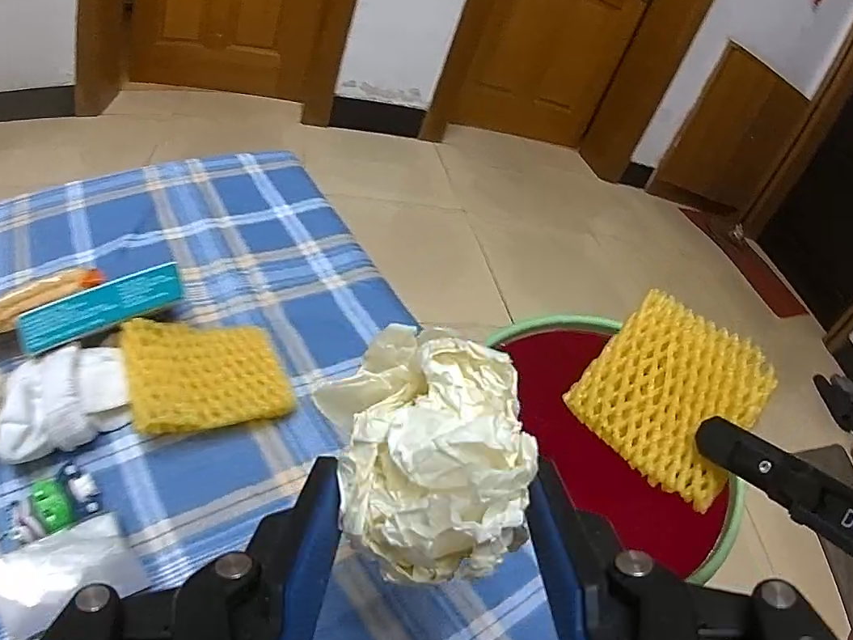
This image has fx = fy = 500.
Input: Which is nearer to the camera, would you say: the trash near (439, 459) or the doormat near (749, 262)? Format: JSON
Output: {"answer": "trash"}
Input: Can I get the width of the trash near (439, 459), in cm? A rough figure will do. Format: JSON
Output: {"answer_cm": 4}
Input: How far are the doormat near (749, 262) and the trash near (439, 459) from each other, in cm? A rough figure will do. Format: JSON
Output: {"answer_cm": 261}
